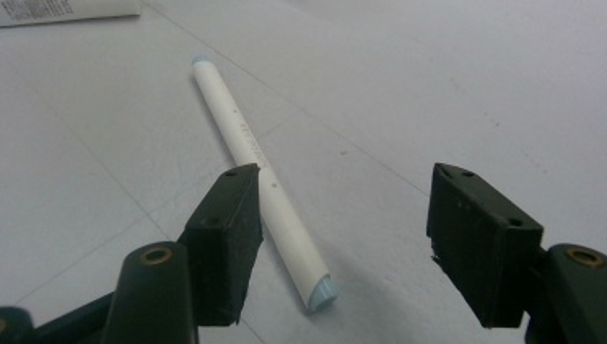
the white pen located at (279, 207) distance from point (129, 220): 61 millimetres.
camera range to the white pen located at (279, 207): 138 millimetres.
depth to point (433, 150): 177 millimetres.
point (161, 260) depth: 66 millimetres.
